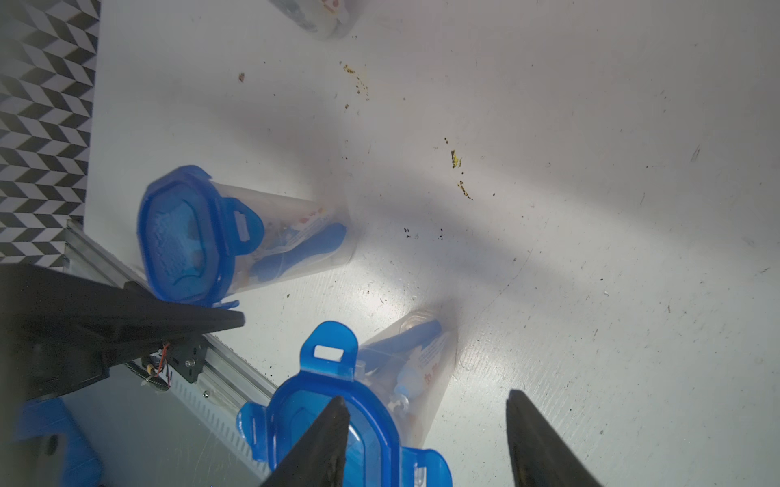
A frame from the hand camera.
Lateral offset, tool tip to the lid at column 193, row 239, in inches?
My estimate is 5.3 in to the left.
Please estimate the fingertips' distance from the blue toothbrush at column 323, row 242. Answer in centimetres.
I estimate 18.2 cm.
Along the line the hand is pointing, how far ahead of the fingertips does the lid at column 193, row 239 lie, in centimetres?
Approx. 8.9 cm.
